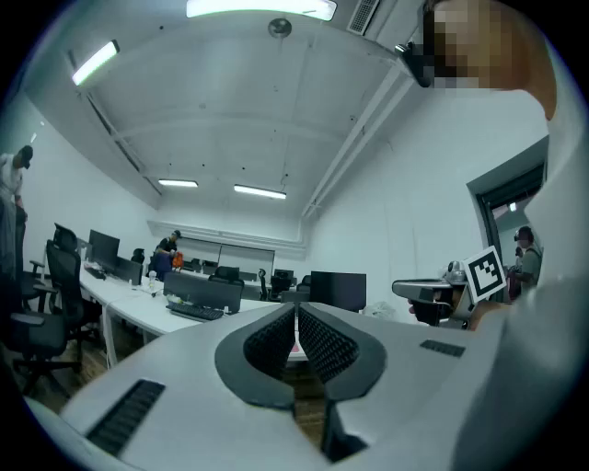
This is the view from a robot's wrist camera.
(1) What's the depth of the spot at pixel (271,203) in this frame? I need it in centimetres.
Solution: Depth: 437.2 centimetres.
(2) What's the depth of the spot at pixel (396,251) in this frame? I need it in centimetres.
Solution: Depth: 122.9 centimetres.
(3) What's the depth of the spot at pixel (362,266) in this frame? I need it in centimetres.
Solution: Depth: 173.5 centimetres.
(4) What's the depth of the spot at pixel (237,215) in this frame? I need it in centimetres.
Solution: Depth: 410.9 centimetres.
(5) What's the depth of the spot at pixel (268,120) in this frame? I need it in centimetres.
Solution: Depth: 188.0 centimetres.
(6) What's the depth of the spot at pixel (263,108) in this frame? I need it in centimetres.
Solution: Depth: 174.1 centimetres.
